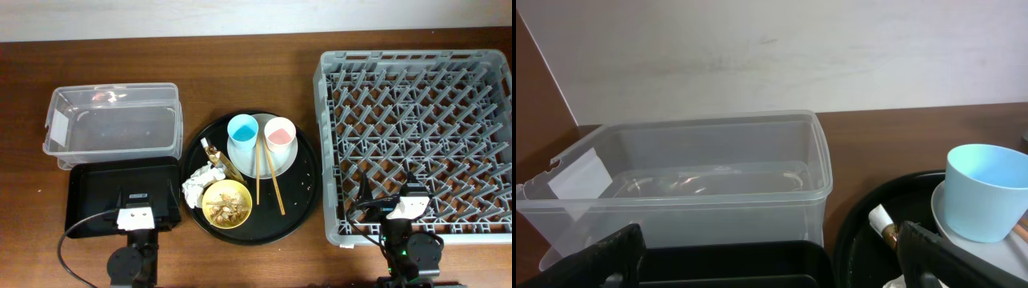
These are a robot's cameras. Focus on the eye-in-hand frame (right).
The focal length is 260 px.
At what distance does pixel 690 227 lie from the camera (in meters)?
0.25

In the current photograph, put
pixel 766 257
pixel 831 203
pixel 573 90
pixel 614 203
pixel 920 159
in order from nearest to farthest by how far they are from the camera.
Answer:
pixel 614 203
pixel 766 257
pixel 831 203
pixel 920 159
pixel 573 90

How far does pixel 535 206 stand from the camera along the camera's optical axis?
24.2 centimetres

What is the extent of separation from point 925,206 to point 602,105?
0.72m

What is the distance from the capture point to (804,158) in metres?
0.41

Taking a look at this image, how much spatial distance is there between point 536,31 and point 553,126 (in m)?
0.21

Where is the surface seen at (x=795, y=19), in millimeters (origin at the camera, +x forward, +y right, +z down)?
(529, 46, -256)

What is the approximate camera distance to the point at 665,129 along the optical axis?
39.9cm

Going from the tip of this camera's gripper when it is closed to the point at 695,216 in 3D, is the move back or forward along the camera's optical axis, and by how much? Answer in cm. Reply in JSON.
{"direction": "forward", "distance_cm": 14.4}

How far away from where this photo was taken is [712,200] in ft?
0.74

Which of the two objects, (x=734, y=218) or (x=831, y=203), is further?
(x=831, y=203)

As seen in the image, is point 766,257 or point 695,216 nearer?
point 695,216

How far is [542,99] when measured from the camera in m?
0.59

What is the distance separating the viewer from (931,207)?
29.6 cm

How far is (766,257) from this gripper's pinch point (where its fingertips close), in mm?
184

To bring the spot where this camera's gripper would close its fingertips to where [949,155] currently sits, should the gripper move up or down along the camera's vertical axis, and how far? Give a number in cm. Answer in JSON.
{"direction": "up", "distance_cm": 2.2}

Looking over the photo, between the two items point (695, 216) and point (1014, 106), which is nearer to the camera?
point (695, 216)

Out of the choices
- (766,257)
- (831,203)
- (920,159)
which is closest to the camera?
(766,257)

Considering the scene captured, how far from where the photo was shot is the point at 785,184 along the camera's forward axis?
393mm

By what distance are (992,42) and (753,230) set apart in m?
0.62

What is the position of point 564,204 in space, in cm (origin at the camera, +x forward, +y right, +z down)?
(23.6, -19.0, 5.5)

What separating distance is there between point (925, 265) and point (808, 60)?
0.54 meters

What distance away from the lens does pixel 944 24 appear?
519 mm

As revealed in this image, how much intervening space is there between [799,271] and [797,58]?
0.44m

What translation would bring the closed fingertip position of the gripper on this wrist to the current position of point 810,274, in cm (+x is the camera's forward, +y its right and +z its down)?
(16.5, 4.0, 9.7)

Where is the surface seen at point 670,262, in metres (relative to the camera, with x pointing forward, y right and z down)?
(0.264, -0.105, 0.120)

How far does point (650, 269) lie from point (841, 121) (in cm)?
45.4
